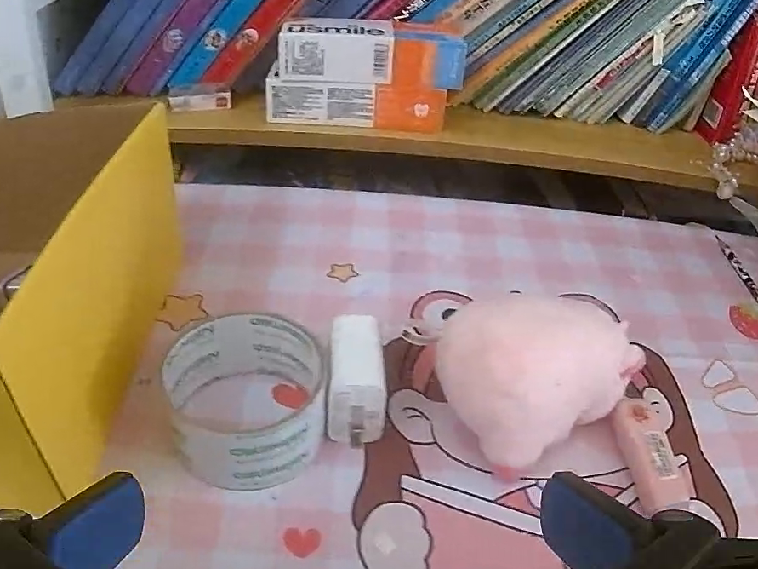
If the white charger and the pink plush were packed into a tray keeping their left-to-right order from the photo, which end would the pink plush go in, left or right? Right
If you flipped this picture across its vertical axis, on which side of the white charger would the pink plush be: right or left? Left
